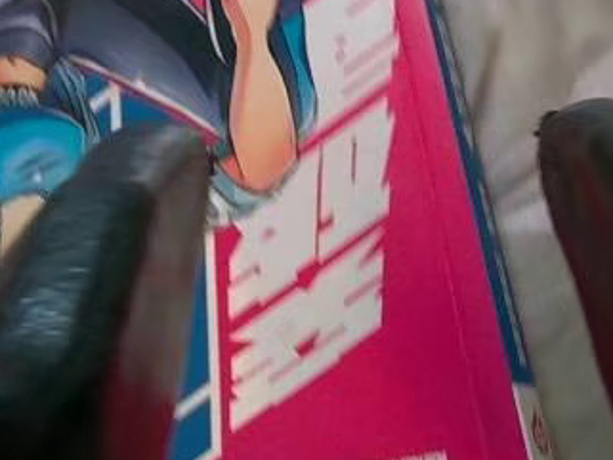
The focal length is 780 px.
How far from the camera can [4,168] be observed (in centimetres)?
16.8

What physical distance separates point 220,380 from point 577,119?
74 millimetres

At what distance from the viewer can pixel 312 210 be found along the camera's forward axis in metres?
0.136

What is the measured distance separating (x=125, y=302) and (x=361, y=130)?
7.9 cm

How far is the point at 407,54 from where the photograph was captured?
138 mm

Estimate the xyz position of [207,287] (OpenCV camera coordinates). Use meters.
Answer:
(-0.018, 0.010, 0.141)

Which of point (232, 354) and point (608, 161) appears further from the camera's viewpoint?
point (232, 354)

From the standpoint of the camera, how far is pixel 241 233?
0.141 m

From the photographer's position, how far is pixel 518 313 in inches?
4.93

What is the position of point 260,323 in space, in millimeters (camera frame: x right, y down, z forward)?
(-8, 16, 134)

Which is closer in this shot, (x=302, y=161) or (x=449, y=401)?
(x=449, y=401)

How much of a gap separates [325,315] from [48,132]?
0.254 feet

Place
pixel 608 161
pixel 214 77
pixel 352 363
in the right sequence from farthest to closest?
pixel 214 77, pixel 352 363, pixel 608 161

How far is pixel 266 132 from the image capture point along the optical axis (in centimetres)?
14.5

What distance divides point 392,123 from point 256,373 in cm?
4.9

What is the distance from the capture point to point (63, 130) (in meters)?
0.166

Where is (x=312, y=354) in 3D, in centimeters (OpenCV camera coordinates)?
(0.1, 2.0, 12.8)

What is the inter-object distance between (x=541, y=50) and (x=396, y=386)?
0.067 meters

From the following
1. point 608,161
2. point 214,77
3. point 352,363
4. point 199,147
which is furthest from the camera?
point 214,77

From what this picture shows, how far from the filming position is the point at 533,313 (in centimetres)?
12.6

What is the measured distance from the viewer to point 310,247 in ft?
0.441

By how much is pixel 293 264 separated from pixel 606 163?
64 mm
